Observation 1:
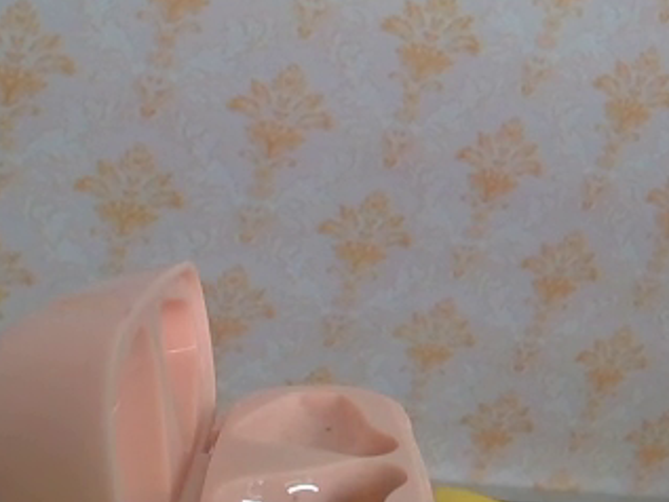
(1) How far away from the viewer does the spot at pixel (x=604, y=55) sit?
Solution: 50.0 centimetres
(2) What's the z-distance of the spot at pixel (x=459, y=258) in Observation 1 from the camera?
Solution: 53.4 centimetres
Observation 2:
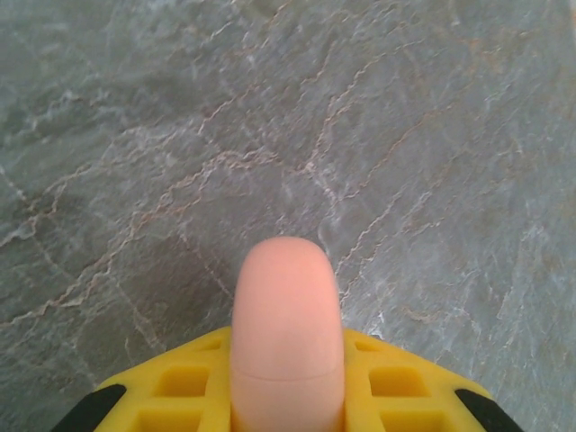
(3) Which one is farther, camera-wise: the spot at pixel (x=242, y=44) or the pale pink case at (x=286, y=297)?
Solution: the spot at pixel (x=242, y=44)
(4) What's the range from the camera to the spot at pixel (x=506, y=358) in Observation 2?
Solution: 21.6 centimetres
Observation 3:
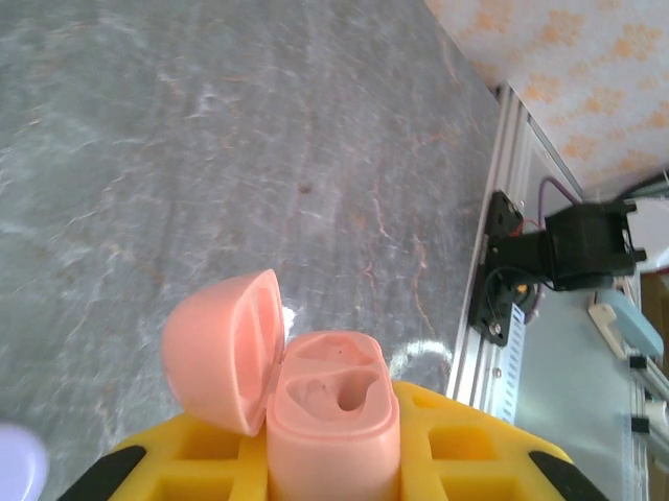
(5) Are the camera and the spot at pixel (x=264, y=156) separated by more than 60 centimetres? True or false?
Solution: false
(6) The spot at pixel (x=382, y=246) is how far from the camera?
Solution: 38.4 centimetres
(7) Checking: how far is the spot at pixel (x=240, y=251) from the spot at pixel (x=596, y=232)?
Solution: 33.8 centimetres
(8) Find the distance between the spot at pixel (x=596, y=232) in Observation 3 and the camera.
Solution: 39.4 centimetres
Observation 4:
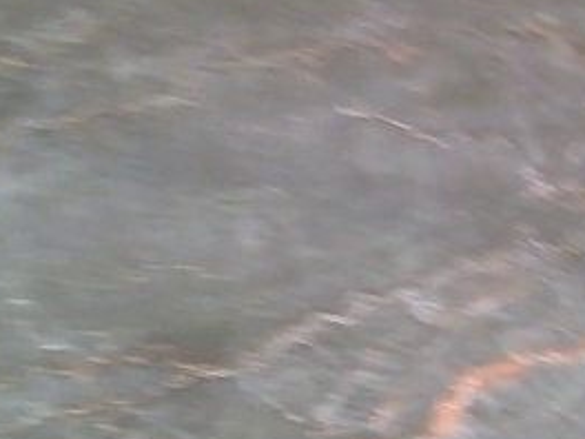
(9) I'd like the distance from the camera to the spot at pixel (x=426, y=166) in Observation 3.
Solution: 45.6 centimetres
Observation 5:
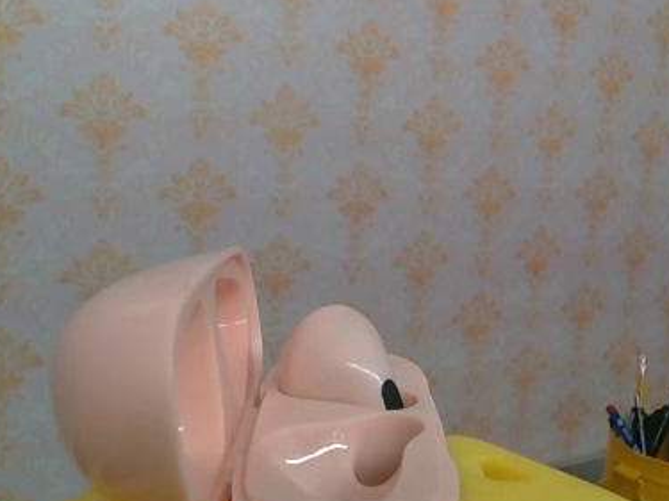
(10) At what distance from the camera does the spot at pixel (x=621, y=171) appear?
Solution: 74.4 centimetres
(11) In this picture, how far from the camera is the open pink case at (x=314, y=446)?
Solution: 6.9 centimetres
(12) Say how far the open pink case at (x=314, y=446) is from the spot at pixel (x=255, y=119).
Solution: 50.9 centimetres
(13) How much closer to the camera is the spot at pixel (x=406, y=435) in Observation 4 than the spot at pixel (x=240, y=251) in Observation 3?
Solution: 6.7 centimetres
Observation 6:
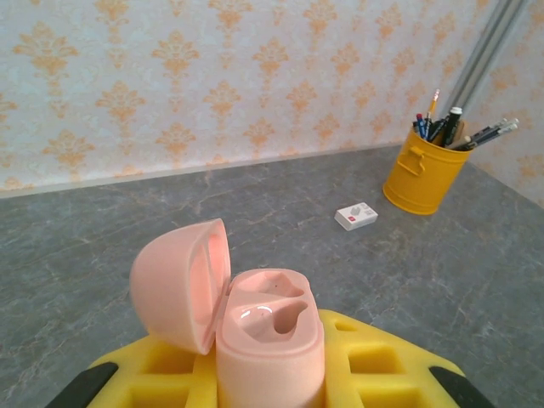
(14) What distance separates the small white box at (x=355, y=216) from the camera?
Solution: 46.6 centimetres
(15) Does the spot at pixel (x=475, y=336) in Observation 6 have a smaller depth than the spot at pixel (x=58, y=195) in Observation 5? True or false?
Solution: true
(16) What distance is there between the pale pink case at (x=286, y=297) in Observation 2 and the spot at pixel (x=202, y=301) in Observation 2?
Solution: 5.2 centimetres
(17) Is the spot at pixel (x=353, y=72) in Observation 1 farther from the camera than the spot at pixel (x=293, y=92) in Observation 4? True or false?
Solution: true
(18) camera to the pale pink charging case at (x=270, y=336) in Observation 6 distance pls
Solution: 6.9 centimetres
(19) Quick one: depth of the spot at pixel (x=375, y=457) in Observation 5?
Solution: 7.1 centimetres
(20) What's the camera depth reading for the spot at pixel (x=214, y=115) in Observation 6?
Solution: 51.1 centimetres
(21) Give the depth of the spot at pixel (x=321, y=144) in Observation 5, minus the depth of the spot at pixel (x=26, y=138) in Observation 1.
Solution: 15.5 centimetres
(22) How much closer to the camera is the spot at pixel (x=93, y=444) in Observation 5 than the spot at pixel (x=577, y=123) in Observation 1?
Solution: 45.6 centimetres
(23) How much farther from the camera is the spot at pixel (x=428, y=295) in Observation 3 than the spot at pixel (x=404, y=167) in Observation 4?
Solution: 18.3 centimetres
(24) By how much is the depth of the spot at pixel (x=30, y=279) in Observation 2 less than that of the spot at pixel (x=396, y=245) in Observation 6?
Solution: 37.5 centimetres
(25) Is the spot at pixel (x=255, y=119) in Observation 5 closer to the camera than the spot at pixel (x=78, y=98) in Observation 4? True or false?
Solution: false
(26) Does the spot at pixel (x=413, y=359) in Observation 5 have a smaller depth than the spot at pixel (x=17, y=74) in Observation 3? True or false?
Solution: false
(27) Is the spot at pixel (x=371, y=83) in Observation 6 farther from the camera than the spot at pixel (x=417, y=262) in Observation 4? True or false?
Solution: true
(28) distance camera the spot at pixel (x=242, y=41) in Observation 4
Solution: 23.3 centimetres
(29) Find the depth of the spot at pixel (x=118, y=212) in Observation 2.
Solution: 9.2 centimetres
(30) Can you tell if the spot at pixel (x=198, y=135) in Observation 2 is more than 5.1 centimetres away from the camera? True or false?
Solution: true
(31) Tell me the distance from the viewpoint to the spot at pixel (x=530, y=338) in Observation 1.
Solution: 57.6 centimetres
